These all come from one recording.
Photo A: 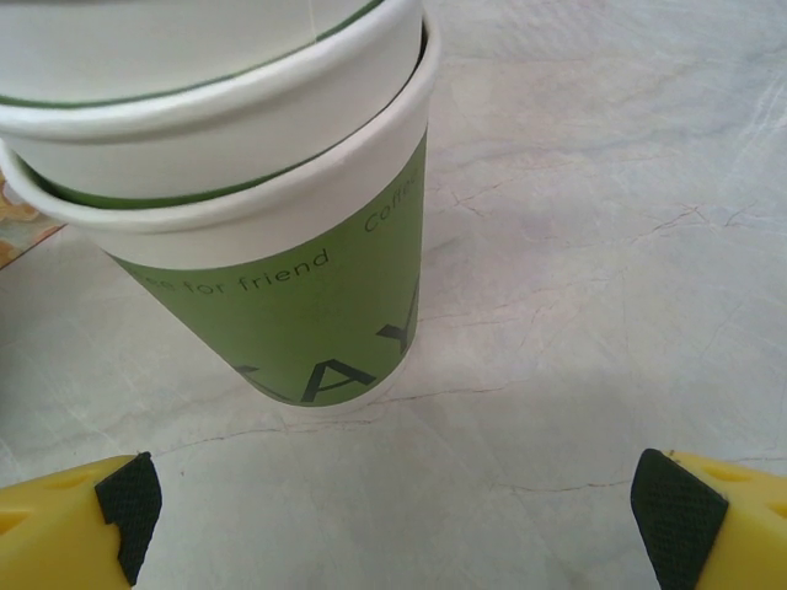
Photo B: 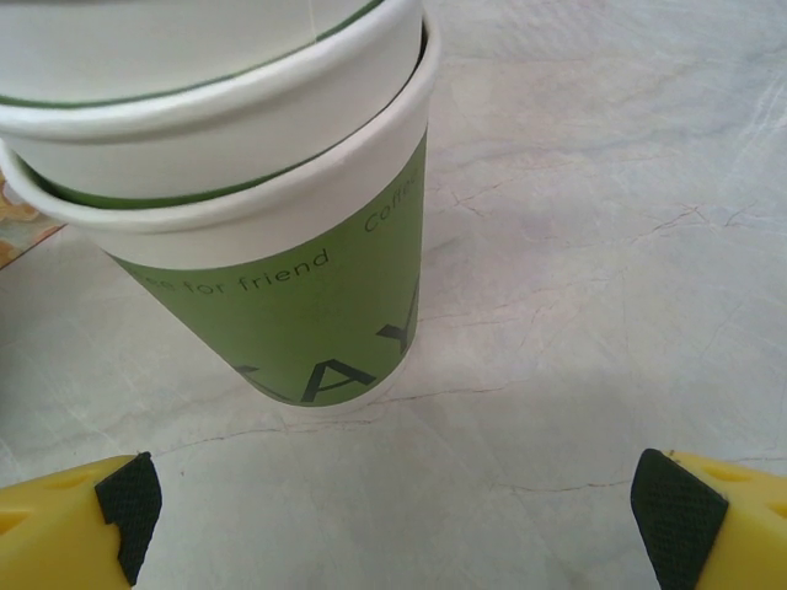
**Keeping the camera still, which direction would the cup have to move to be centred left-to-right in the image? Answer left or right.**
right

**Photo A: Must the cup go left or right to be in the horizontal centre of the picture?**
right

